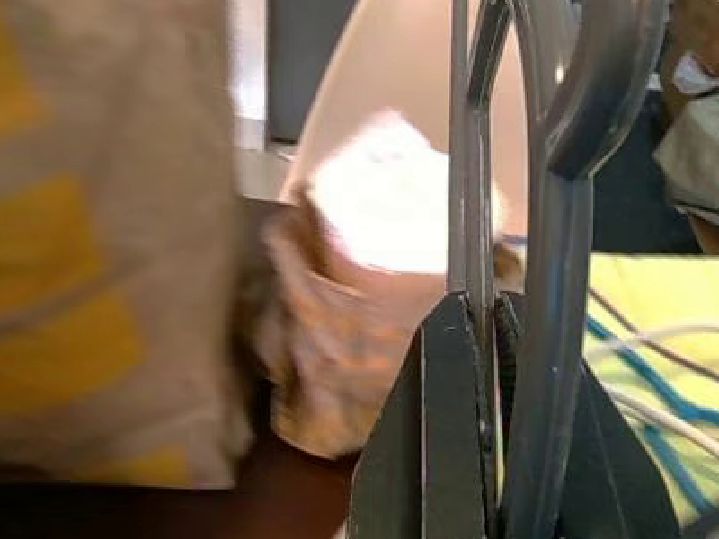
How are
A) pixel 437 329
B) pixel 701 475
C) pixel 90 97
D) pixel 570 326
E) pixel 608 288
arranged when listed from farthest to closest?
1. pixel 608 288
2. pixel 701 475
3. pixel 90 97
4. pixel 437 329
5. pixel 570 326

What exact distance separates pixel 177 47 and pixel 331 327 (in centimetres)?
11.9

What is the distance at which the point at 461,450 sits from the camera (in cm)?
7.2

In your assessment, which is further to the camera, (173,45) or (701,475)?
(701,475)

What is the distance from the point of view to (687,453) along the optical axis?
321 millimetres

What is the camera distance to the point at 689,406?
0.342 metres

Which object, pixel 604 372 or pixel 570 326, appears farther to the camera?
pixel 604 372

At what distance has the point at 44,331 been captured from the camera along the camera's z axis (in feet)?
0.750

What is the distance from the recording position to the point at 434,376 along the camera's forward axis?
0.266 feet

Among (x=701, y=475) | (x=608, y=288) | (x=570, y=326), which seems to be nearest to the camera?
(x=570, y=326)

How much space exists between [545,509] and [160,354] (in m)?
0.209

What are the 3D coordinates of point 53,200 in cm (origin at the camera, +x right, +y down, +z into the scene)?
(-8.5, -1.9, 20.9)

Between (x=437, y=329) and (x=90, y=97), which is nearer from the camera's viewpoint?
(x=437, y=329)

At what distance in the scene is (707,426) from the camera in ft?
1.093

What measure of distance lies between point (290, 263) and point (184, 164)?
6.7 centimetres

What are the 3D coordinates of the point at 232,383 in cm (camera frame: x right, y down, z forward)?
(-5.0, 4.5, 30.0)

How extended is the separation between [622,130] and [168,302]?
0.216 metres

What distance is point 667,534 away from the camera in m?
0.065

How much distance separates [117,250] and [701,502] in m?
0.244

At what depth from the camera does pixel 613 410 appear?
0.249 ft

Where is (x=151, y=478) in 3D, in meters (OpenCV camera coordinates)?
(-0.079, 0.080, 0.292)

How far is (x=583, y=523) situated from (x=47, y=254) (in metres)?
0.188

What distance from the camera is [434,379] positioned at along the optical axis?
8.1 cm
